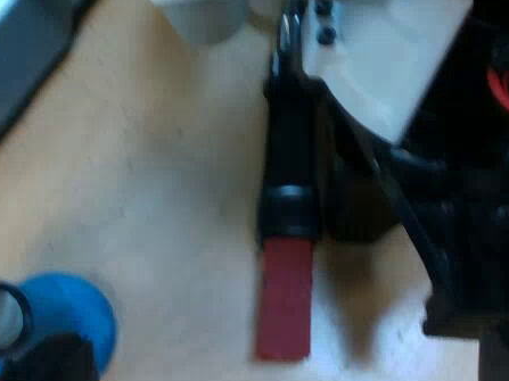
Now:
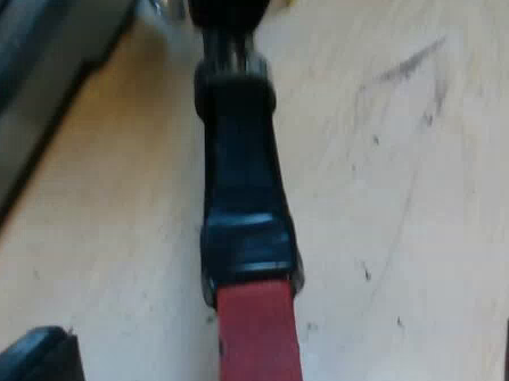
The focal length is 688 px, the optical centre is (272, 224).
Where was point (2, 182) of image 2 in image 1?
out of view
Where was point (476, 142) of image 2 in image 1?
out of view
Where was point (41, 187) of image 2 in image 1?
out of view
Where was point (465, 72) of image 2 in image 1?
out of view
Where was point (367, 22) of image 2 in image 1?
out of view
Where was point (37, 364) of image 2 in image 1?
on the gripper
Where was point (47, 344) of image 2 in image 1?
on the gripper
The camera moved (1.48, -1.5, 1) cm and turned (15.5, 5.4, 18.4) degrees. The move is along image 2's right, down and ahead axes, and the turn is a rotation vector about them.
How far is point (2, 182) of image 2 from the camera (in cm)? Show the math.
In image 1: out of view, so can't triangulate
Depth by eye ≈ 31.4 cm
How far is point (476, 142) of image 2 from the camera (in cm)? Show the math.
In image 1: out of view, so can't triangulate
Depth by eye ≈ 35.3 cm
